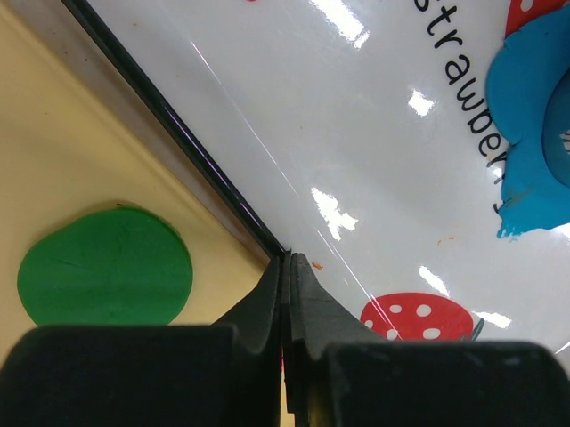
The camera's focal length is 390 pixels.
For this image, determine the depth of the point at (419,186). Measure in centimeters.
The point at (419,186) has a depth from the camera of 17.0 centimetres.
For this image, determine the depth of the yellow board at (38,160). Measure in centimeters.
The yellow board at (38,160) has a depth from the camera of 13.8 centimetres.
For this image, determine the depth of the green disc at (106,267). Measure in centimeters.
The green disc at (106,267) has a depth from the camera of 15.3 centimetres.
For this image, determine the depth of the dough at (529,89). Measure in centimeters.
The dough at (529,89) has a depth from the camera of 16.3 centimetres.
For this image, determine the depth of the point at (399,57). Measure in centimeters.
The point at (399,57) has a depth from the camera of 14.8 centimetres.
For this image, determine the depth of the point at (475,25). Measure in centimeters.
The point at (475,25) has a depth from the camera of 14.9 centimetres.
Distance of the point at (175,304) from the lens in centimeters?
The point at (175,304) is at a depth of 16.5 centimetres.
